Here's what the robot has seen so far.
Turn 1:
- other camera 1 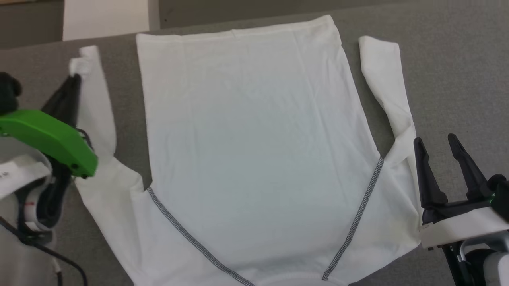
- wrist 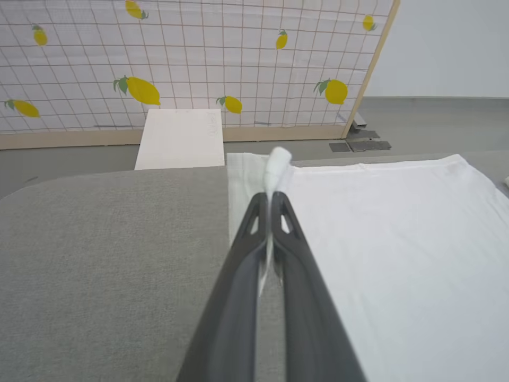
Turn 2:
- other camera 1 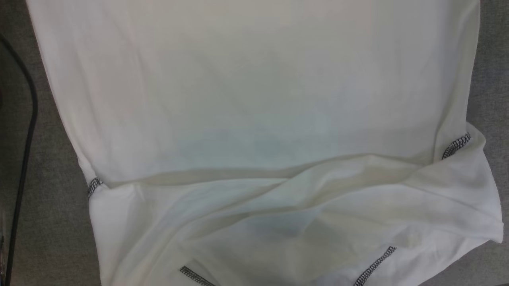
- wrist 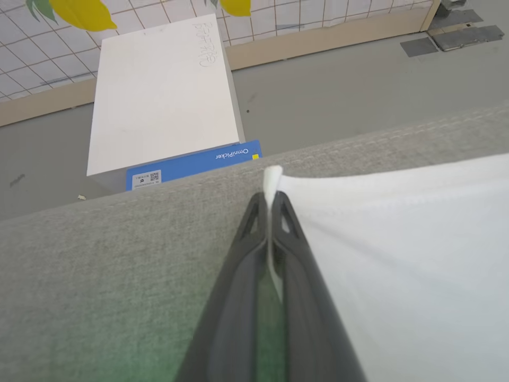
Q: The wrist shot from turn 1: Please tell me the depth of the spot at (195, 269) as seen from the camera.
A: 0.280 m
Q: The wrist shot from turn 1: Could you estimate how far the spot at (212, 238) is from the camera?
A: 0.304 m
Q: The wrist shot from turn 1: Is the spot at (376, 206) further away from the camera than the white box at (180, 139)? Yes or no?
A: no
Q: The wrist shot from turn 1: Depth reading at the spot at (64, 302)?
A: 0.257 m
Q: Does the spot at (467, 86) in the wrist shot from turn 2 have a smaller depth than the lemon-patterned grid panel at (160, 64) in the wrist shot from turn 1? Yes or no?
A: yes
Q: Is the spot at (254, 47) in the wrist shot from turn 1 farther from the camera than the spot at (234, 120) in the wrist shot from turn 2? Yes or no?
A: yes
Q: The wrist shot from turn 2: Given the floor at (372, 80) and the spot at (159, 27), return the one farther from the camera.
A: the floor at (372, 80)
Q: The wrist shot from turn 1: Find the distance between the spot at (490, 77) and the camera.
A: 1.055 m
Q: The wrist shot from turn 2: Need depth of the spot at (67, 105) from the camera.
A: 0.597 m
